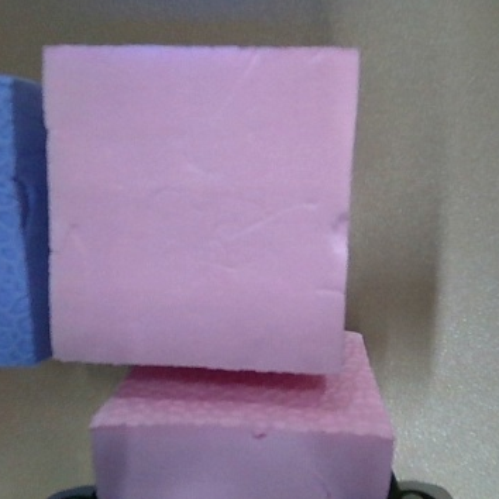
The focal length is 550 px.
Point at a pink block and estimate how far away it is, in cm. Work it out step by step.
Pixel: (199, 162)
Edges: (198, 366), (201, 49)
Apparent span = √((201 - 198)² + (366 - 49)²) = 317 px
Real span ≈ 5.9 cm
Distance = focal length · real span / apparent span = 550 · 5.9 / 317 = 10.2 cm
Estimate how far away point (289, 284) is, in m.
0.10
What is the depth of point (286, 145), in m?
0.10
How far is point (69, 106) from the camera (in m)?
0.10
